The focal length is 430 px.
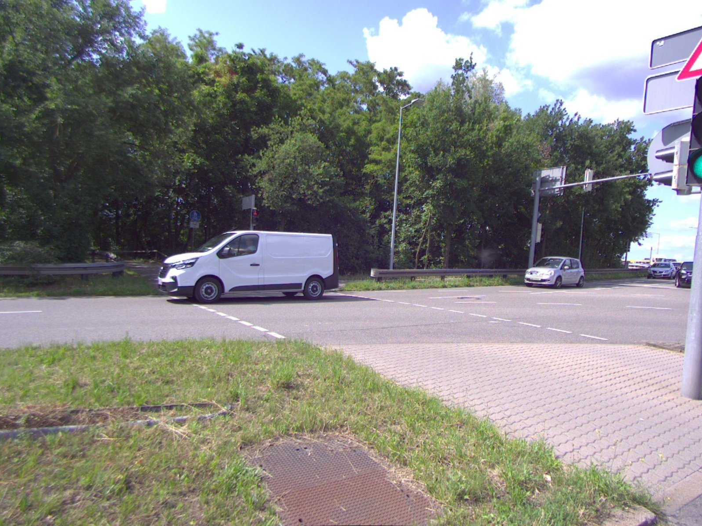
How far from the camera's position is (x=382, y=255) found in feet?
79.3

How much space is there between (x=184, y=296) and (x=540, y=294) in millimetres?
12267

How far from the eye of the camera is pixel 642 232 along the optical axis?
158ft

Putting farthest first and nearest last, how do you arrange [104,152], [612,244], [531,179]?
[612,244], [531,179], [104,152]

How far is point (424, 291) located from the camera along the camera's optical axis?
1603cm

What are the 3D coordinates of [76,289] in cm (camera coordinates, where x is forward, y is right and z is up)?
(1250, -777, -71)

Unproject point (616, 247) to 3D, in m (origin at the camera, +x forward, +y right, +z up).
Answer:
(57.74, 36.22, 2.10)

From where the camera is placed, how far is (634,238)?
49559 millimetres

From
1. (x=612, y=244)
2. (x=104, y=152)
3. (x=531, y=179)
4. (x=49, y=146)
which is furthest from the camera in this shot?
(x=612, y=244)

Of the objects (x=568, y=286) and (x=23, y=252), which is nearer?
(x=23, y=252)

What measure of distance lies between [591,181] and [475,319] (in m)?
24.5

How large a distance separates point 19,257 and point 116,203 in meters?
23.5

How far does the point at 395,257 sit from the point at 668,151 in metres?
22.1

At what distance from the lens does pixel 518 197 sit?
32.7 m

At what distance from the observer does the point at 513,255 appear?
3500 centimetres

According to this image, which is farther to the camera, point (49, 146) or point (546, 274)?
point (546, 274)

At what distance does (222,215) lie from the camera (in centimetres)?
2421

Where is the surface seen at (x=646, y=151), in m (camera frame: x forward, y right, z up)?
(5.60, 3.92, 1.41)

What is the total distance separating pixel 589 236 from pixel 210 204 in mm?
36321

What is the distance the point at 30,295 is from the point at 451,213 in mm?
20773

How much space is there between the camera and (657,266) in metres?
37.3

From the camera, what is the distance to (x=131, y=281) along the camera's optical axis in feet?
46.4

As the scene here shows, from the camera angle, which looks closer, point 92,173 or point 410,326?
point 410,326
